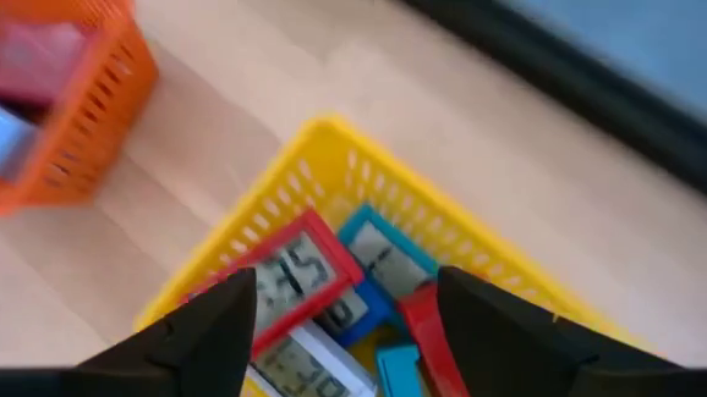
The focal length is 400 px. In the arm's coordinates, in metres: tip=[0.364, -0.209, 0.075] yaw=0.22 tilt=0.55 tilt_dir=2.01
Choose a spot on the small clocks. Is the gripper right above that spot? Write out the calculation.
Small clocks: pixel (305, 275)
Spot straight below the gripper: (356, 286)
Error right in the picture ~ -0.019 m
Error up in the picture ~ 0.004 m
Picture right, in the arm's axes = (cos(yaw), sin(yaw)) = (cos(0.22), sin(0.22)) = (0.976, 0.218)
Picture up, in the arm's axes = (-sin(yaw), cos(yaw)) = (-0.218, 0.976)
Move = error right * picture right + error up * picture up = -0.019 * (0.976, 0.218) + 0.004 * (-0.218, 0.976) = (-0.019, 0.000) m
Target = tip + move = (0.364, -0.209) + (-0.019, 0.000) = (0.345, -0.209) m
Length of the move = sqrt((-0.019)**2 + 0.000**2) = 0.019 m
Lined up (within 0.02 m)? 0.019 < 0.02, so yes
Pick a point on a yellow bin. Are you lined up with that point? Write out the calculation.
Yellow bin: pixel (328, 152)
Spot straight below the gripper: (356, 286)
Error right in the picture ~ -0.010 m
Error up in the picture ~ 0.055 m
Picture right, in the arm's axes = (cos(yaw), sin(yaw)) = (cos(0.22), sin(0.22)) = (0.976, 0.218)
Picture up, in the arm's axes = (-sin(yaw), cos(yaw)) = (-0.218, 0.976)
Move = error right * picture right + error up * picture up = -0.010 * (0.976, 0.218) + 0.055 * (-0.218, 0.976) = (-0.022, 0.051) m
Target = tip + move = (0.364, -0.209) + (-0.022, 0.051) = (0.342, -0.158) m
Length of the move = sqrt((-0.022)**2 + 0.051**2) = 0.056 m
Lined up (within 0.02 m)? 0.056 >= 0.02, so no
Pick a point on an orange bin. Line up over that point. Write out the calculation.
Orange bin: pixel (40, 103)
Spot straight below the gripper: (356, 286)
Error right in the picture ~ -0.161 m
Error up in the picture ~ 0.093 m
Picture right, in the arm's axes = (cos(yaw), sin(yaw)) = (cos(0.22), sin(0.22)) = (0.976, 0.218)
Picture up, in the arm's axes = (-sin(yaw), cos(yaw)) = (-0.218, 0.976)
Move = error right * picture right + error up * picture up = -0.161 * (0.976, 0.218) + 0.093 * (-0.218, 0.976) = (-0.177, 0.056) m
Target = tip + move = (0.364, -0.209) + (-0.177, 0.056) = (0.187, -0.153) m
Length of the move = sqrt((-0.177)**2 + 0.056**2) = 0.186 m
Lined up to begin with (within 0.02 m)? 0.186 >= 0.02, so no
